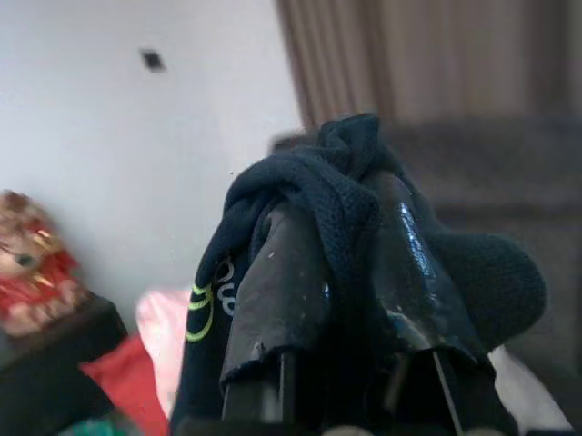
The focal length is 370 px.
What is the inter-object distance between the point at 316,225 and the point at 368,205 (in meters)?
0.01

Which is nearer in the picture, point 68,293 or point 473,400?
point 473,400

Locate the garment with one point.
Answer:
(364,163)

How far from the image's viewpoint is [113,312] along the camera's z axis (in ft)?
2.94

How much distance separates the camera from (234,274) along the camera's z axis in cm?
10.2

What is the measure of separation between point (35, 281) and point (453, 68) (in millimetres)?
1178

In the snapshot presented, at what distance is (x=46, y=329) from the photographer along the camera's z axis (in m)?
0.85

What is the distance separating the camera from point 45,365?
82.7 centimetres

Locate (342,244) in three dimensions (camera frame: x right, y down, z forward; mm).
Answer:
(8, 6, 62)

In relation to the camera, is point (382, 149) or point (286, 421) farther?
point (382, 149)

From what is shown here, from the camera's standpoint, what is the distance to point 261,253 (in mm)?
65

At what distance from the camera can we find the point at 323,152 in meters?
0.10

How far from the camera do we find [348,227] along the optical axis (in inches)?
2.55

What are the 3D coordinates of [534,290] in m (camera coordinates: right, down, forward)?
(0.052, 0.017, 0.079)

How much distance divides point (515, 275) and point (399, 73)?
0.98 metres

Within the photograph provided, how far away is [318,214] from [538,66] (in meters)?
0.98

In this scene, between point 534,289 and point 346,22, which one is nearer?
point 534,289

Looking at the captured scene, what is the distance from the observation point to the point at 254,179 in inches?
3.76
